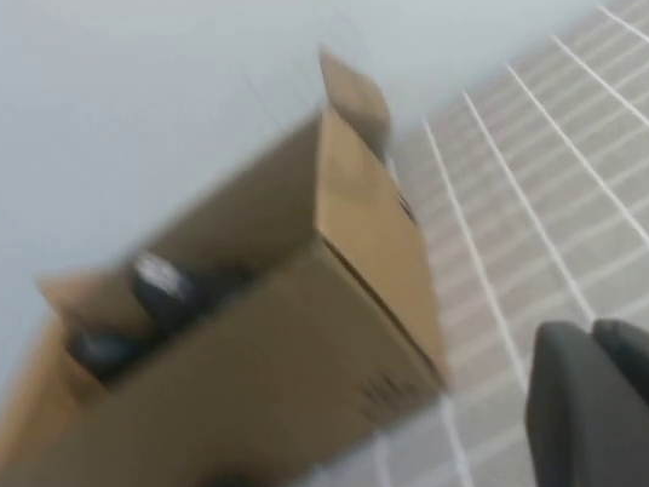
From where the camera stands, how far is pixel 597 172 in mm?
500

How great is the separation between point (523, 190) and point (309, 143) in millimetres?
164

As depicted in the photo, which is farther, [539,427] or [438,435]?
[438,435]

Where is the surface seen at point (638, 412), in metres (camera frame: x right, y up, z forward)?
(0.037, -0.020, 0.088)

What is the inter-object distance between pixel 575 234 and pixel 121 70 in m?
0.44

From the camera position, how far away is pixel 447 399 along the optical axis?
1.413 feet

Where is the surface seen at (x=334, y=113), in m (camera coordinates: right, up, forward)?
(0.008, 0.096, 0.536)

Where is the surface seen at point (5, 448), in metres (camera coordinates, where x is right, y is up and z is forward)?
(-0.228, -0.147, 0.519)

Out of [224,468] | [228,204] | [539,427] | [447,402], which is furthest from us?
[228,204]

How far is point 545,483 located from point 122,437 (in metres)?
0.39

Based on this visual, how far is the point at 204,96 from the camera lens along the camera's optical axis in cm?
70.6

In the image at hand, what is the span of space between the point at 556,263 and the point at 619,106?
0.530 feet

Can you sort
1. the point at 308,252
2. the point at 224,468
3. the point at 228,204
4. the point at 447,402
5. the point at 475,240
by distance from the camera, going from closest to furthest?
the point at 308,252
the point at 447,402
the point at 224,468
the point at 475,240
the point at 228,204

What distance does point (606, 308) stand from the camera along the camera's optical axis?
1.323 ft

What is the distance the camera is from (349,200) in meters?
0.45

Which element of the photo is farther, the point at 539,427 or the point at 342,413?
the point at 342,413

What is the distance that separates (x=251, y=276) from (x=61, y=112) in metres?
0.28

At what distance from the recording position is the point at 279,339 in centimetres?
41.8

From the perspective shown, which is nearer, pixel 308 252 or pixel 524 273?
pixel 308 252

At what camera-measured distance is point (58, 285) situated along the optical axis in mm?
636

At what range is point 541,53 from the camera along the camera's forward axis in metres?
0.69

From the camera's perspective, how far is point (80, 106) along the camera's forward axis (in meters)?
0.70

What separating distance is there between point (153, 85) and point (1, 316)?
343 millimetres
